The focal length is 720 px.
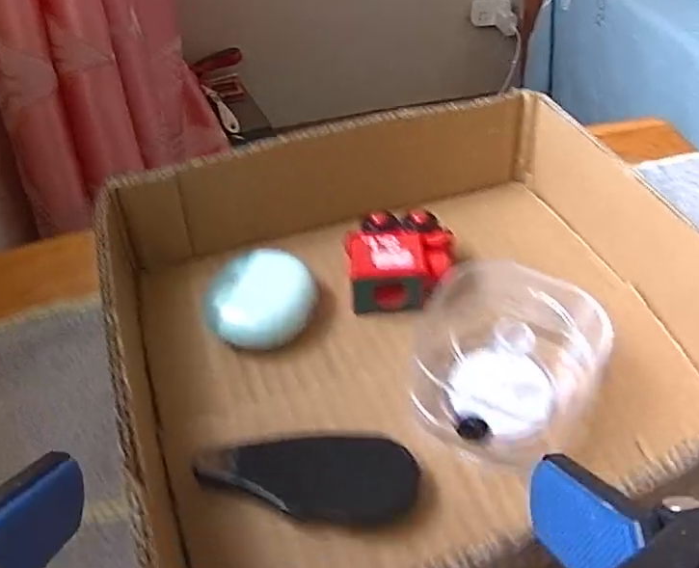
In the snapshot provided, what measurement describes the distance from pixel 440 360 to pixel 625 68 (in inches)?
37.88

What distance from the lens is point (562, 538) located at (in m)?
0.122

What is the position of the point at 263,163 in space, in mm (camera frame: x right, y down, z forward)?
(-45, -63, 373)

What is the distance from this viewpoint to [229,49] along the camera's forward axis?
1.342 metres

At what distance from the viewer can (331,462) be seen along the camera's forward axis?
0.269 meters

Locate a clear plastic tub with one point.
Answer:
[508,362]

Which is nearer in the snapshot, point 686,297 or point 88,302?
point 686,297

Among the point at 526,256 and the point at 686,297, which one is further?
the point at 526,256

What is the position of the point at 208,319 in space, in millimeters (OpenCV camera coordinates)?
(-66, 17, 334)

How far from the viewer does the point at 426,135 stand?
15.61 inches

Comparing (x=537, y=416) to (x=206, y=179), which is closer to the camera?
(x=537, y=416)

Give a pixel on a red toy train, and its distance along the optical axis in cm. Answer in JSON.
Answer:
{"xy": [395, 259], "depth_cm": 34.0}

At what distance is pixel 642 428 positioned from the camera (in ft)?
0.957

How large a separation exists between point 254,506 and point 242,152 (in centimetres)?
18.2

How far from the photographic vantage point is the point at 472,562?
18.7cm

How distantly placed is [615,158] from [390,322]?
141 mm

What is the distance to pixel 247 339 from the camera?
0.327 metres

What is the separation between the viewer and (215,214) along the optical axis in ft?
1.243

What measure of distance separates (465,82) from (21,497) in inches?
61.05

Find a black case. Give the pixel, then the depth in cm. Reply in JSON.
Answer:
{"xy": [317, 479], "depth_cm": 26.3}

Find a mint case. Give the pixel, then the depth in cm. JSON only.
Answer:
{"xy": [258, 298], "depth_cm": 33.0}
